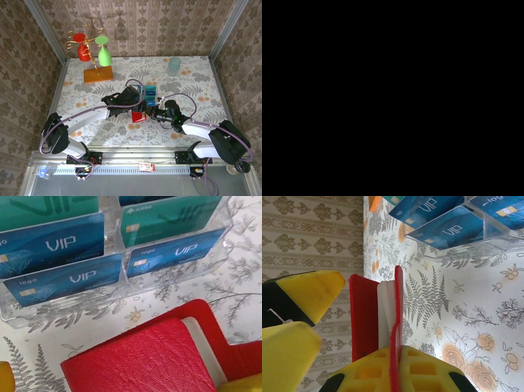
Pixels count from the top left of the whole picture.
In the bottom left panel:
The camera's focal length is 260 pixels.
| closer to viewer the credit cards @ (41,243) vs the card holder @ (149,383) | card holder |
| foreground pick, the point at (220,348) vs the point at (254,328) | point at (220,348) |
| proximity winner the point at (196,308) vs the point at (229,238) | point at (196,308) |
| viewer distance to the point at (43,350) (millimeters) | 226 |
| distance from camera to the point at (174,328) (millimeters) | 115 |
